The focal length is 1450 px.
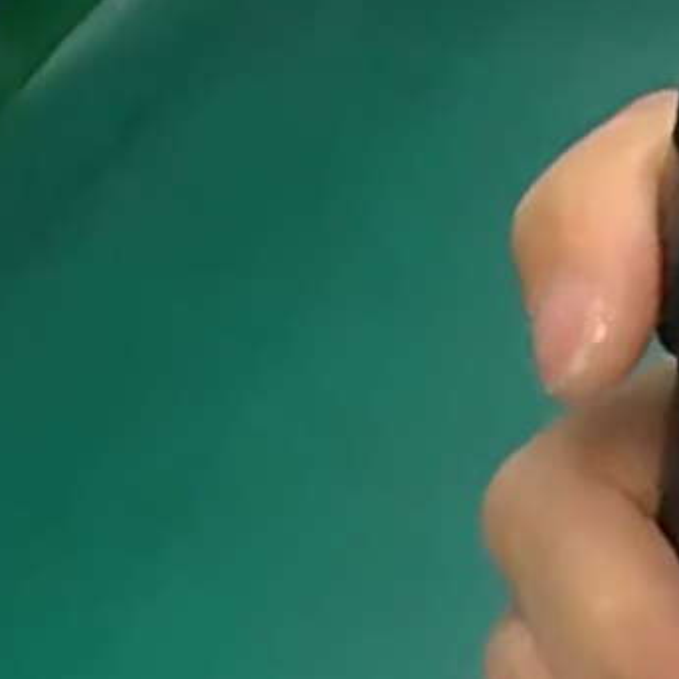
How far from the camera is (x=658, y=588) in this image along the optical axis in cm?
14.1

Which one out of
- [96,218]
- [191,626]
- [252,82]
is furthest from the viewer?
[252,82]

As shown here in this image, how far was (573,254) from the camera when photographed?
0.133 metres

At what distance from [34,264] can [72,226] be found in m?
0.022

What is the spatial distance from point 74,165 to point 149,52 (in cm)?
6.0

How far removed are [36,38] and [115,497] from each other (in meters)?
0.455

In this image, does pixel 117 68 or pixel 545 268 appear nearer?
pixel 545 268

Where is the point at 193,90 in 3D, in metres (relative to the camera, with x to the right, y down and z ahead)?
(-0.049, -0.085, 0.508)

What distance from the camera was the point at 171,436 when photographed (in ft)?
1.267

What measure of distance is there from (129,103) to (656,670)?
1.278ft

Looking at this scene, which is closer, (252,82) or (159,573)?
(159,573)

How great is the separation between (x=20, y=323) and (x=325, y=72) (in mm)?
152

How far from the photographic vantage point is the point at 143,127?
49.7 cm

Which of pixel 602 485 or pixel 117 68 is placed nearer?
pixel 602 485

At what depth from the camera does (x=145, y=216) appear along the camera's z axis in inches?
18.29

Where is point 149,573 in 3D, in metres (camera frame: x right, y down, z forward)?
(-0.044, 0.055, 0.345)

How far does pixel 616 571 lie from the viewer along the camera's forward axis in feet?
0.470

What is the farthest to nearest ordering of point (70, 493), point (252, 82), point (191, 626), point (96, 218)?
1. point (252, 82)
2. point (96, 218)
3. point (70, 493)
4. point (191, 626)

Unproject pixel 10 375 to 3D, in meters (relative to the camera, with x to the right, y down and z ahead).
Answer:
(-0.089, 0.010, 0.407)

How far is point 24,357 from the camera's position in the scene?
1.350 feet

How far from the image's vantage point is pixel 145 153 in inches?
19.27

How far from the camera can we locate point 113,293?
1.432 ft

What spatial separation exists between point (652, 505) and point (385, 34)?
1.301 feet
